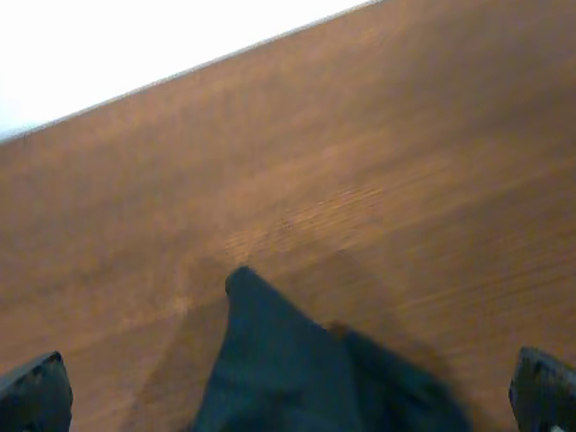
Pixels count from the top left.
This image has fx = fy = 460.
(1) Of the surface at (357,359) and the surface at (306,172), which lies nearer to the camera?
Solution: surface at (357,359)
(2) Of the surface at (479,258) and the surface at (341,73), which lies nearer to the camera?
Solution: surface at (479,258)
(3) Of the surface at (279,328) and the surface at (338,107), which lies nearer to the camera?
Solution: surface at (279,328)
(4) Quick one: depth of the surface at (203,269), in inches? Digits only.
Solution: 9.7
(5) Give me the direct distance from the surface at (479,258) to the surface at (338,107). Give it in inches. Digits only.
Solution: 4.5
